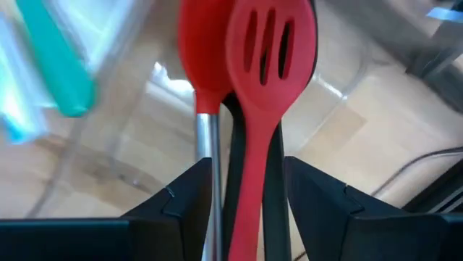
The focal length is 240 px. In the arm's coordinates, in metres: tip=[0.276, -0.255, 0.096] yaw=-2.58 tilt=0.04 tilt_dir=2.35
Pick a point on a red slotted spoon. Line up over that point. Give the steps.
Red slotted spoon: at (264, 50)
Going straight down, the gripper lands at: (247, 137)
Offset right in the image ≈ 0.011 m
Offset up in the image ≈ 0.047 m
Image right, in the arm's axes = (cos(yaw), sin(yaw)) = (cos(-2.58), sin(-2.58)) = (-0.846, -0.533)
Image up, in the arm's axes = (-sin(yaw), cos(yaw)) = (0.533, -0.846)
Move = offset right · image right + offset up · image up = 0.011 · (-0.846, -0.533) + 0.047 · (0.533, -0.846) = (0.016, -0.046) m
New position = tip + move = (0.276, -0.255) + (0.016, -0.046) = (0.292, -0.301) m
Length of the move = √(0.016² + (-0.046)²) = 0.049 m
Lined up before the move (within 0.02 m)? 0.049 ≥ 0.02, so no
